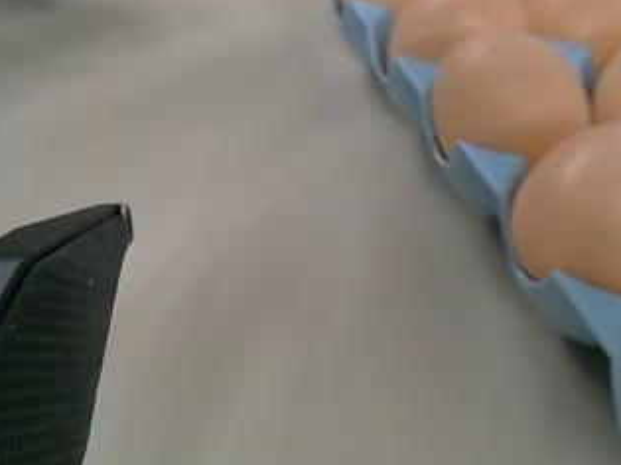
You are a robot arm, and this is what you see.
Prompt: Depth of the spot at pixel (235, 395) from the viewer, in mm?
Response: 172 millimeters.

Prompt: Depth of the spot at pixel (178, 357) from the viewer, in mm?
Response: 180 millimeters.

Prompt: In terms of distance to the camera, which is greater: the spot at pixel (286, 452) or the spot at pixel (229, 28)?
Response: The spot at pixel (229, 28).

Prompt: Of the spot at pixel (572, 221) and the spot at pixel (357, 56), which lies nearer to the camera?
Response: The spot at pixel (572, 221).

